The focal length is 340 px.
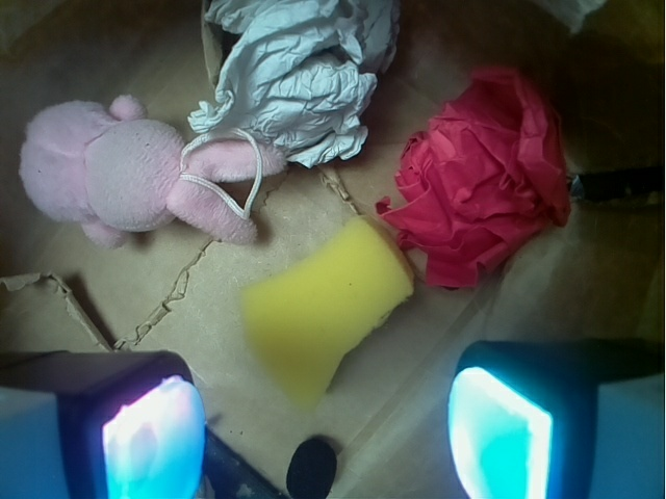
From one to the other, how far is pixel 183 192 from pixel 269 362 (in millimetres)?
58

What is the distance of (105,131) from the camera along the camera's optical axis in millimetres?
104

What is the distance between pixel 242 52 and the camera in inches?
3.08

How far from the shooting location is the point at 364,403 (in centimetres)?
12.9

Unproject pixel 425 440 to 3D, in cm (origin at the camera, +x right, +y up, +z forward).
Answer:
(4.1, -7.0, 12.5)

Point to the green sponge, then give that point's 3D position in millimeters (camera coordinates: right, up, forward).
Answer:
[324, 306], at (2, -15, 99)

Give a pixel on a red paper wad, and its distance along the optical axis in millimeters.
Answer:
(484,191), 95 millimeters

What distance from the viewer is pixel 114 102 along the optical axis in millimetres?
114

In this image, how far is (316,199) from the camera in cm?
13.4

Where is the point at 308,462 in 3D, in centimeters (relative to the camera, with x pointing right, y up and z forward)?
(-0.3, -7.6, 12.3)

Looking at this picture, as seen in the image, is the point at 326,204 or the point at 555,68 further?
the point at 326,204

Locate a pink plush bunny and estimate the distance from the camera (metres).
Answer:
(126, 177), 0.100 metres

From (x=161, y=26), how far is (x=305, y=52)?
0.314 ft

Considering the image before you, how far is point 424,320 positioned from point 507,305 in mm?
29

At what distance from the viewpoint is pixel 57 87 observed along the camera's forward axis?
13.0 centimetres

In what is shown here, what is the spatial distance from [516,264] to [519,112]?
54 mm

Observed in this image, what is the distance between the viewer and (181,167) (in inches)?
4.16

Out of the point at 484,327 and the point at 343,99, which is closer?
the point at 343,99

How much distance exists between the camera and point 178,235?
0.453ft
